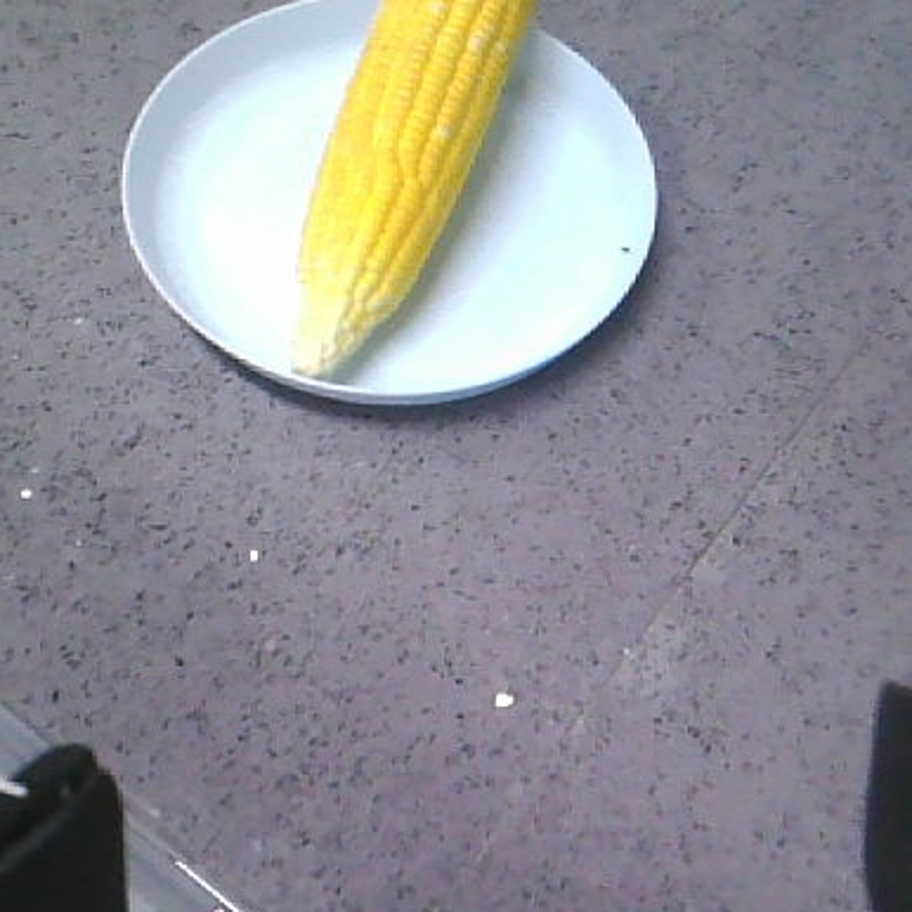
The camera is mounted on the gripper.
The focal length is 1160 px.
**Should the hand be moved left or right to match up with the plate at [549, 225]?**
right

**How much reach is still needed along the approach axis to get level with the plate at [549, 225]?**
around 33.3 cm

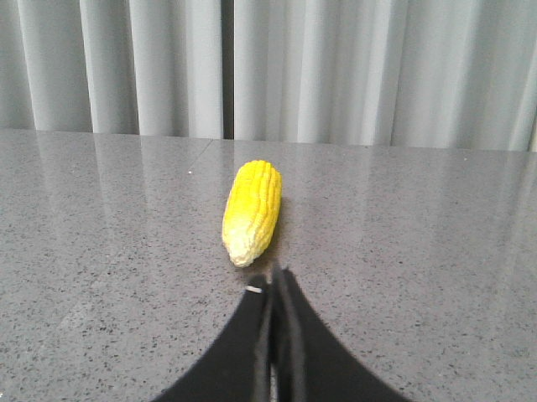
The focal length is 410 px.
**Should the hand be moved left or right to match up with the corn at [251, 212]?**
left

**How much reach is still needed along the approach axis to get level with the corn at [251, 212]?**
around 20.9 cm

